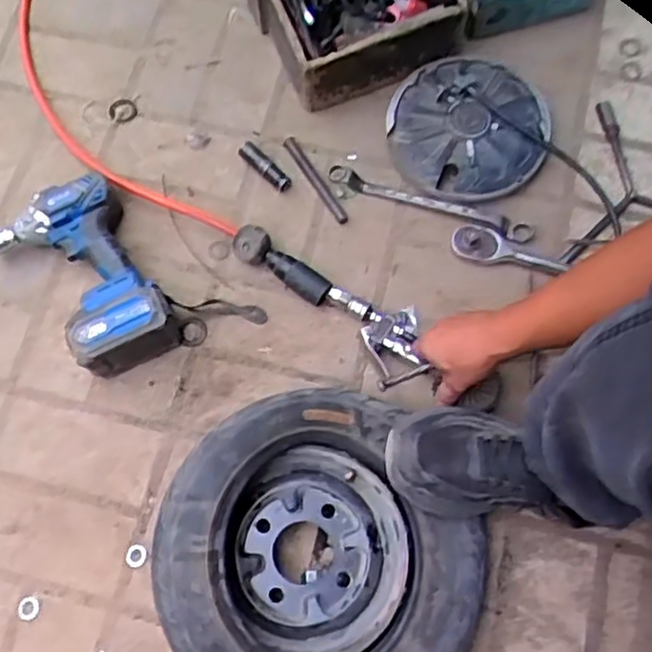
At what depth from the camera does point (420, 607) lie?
66.9 centimetres

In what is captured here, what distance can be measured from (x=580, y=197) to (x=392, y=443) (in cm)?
40.7

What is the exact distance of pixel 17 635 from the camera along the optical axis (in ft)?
2.411

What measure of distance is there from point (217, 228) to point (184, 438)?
266mm

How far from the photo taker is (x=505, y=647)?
2.339 feet

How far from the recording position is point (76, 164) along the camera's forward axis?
906mm

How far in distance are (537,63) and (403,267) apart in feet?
1.079

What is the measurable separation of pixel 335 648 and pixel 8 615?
0.360 metres

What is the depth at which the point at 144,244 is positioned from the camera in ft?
2.909

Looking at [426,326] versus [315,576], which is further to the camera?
[426,326]

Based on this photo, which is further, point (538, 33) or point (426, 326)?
point (538, 33)

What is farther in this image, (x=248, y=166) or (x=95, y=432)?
(x=248, y=166)

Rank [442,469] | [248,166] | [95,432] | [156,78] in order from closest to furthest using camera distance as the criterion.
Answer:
[442,469]
[95,432]
[248,166]
[156,78]

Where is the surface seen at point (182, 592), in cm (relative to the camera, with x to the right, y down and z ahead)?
(-13.6, 25.2, 64.9)

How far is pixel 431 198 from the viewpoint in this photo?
0.864 metres

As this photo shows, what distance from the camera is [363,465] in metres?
0.714

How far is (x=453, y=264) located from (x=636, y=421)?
52.4 cm

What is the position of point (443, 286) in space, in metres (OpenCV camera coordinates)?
(0.144, -0.048, 0.843)

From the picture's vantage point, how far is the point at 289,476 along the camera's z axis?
2.411ft

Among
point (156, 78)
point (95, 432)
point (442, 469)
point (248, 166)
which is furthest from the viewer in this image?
point (156, 78)

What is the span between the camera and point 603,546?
733mm

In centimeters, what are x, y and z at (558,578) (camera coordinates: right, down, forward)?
(24.5, 26.6, 72.7)

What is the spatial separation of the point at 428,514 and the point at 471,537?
0.171ft
